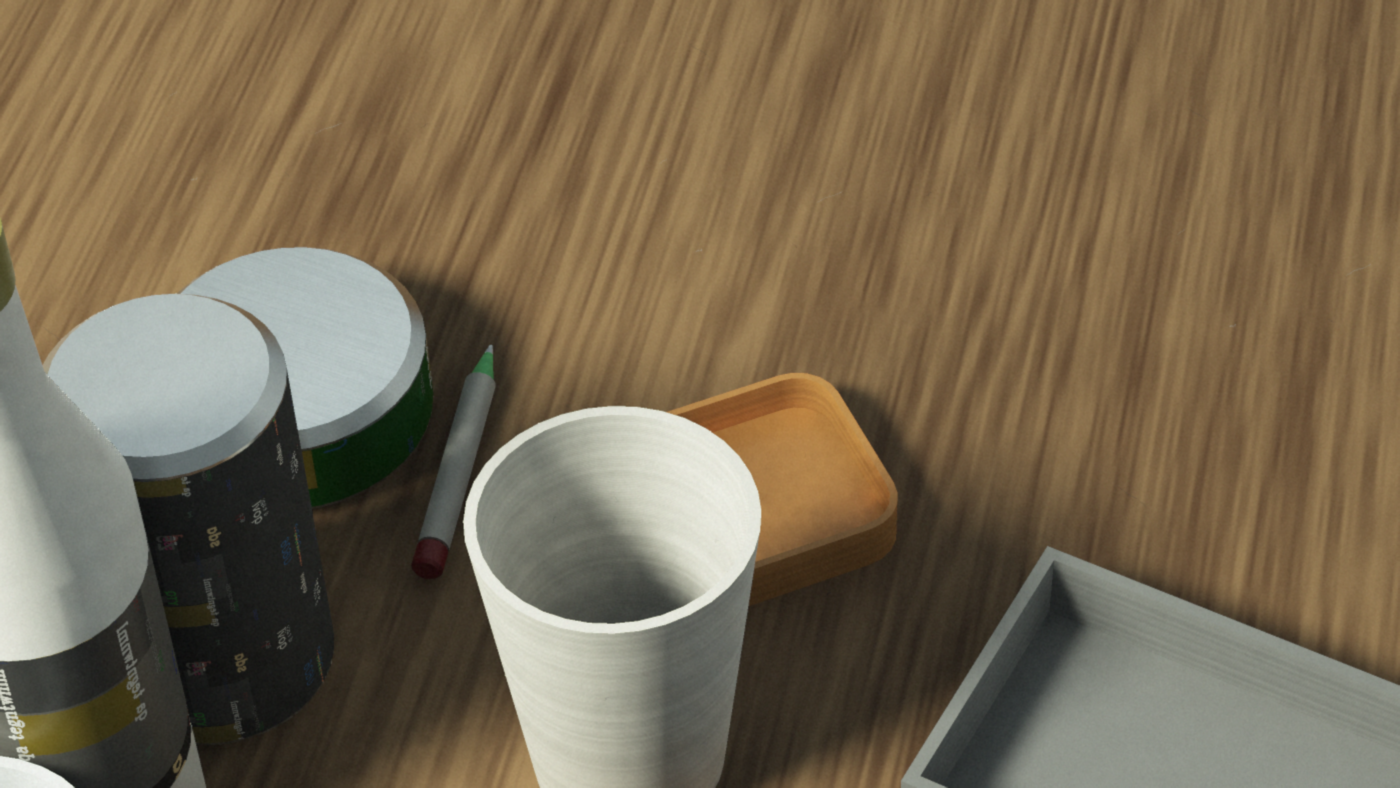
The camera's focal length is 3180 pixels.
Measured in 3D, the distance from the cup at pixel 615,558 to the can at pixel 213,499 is 12 centimetres.
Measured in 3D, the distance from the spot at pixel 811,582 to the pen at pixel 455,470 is 11 centimetres.
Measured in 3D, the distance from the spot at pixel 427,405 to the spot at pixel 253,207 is 12 centimetres.
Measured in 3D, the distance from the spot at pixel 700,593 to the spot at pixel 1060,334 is 19 centimetres.
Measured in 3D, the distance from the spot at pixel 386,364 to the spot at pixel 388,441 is 2 centimetres.
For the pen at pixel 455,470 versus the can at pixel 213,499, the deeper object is the pen.
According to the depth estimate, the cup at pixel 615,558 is 87 centimetres from the camera.
